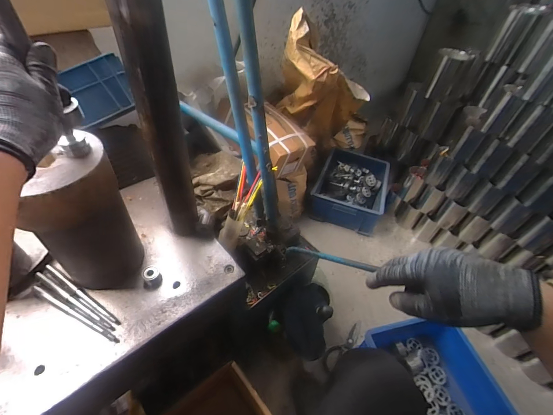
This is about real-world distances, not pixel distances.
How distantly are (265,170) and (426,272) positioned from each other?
1.200 feet

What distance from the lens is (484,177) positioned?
0.901 m

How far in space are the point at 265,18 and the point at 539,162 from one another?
1.020 m

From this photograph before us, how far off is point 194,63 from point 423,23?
1.313m

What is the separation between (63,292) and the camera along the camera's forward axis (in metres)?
0.498

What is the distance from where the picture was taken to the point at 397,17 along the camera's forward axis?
1475 millimetres

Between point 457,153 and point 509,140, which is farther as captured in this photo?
point 457,153

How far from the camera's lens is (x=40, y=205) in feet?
1.141

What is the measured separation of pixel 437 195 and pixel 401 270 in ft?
2.900

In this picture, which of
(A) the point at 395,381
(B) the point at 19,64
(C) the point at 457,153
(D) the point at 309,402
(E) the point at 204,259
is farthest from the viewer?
(C) the point at 457,153

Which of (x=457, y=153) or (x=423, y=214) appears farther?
(x=423, y=214)

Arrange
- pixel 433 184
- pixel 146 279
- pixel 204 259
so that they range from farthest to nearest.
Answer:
pixel 433 184, pixel 204 259, pixel 146 279

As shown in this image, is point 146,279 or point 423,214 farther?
point 423,214

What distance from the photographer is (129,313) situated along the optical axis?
0.495 metres

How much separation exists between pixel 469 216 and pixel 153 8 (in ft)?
3.599

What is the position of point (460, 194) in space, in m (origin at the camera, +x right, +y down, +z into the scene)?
(0.654, -0.048, 1.006)

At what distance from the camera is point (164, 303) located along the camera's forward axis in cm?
51.6

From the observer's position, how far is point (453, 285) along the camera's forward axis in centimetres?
30.3

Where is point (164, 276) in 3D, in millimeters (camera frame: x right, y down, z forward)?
(-220, 135, 554)

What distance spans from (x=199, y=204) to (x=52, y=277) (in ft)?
1.190

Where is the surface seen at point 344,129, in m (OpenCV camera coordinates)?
(0.334, -0.381, 1.382)

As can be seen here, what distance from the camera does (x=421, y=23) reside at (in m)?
1.539

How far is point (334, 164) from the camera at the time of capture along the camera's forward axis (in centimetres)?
129.2
